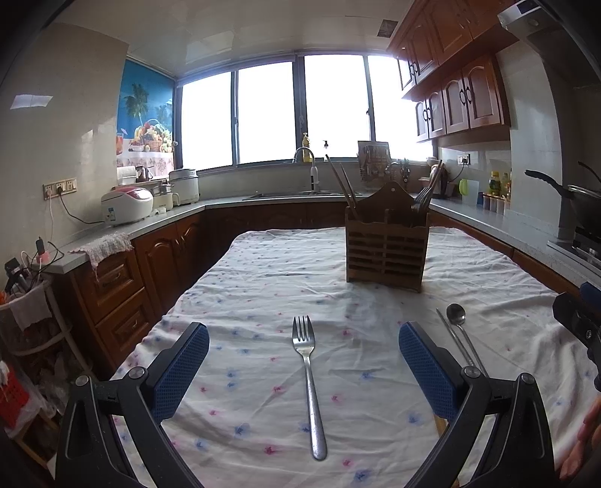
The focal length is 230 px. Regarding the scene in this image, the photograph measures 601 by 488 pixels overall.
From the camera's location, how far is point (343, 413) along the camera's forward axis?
0.174 m

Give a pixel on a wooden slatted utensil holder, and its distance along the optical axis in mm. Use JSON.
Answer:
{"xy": [387, 248], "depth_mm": 377}

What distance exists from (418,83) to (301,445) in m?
1.985

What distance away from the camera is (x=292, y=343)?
0.900 feet

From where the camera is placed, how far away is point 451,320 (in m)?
0.277

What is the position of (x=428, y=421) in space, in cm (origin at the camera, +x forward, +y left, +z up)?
(14.7, -11.2, -14.9)

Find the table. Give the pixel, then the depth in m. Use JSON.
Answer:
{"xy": [263, 270], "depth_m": 0.492}

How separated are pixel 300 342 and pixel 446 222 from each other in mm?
1008

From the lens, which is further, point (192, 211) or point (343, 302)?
point (192, 211)

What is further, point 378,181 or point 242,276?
point 378,181

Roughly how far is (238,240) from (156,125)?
1.936 m

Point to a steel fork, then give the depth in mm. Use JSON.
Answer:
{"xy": [309, 379], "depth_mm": 215}

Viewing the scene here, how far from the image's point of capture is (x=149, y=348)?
248 millimetres

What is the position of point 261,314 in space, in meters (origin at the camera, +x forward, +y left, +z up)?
(0.336, 0.064, -0.086)

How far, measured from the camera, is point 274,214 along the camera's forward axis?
1466mm

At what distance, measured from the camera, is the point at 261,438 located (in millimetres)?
149

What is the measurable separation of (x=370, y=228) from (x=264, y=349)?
256 mm

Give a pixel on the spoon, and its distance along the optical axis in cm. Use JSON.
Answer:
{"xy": [456, 314], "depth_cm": 27.7}

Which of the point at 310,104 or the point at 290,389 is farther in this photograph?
the point at 310,104

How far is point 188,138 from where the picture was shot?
6.598 feet

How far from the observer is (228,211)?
4.850 ft
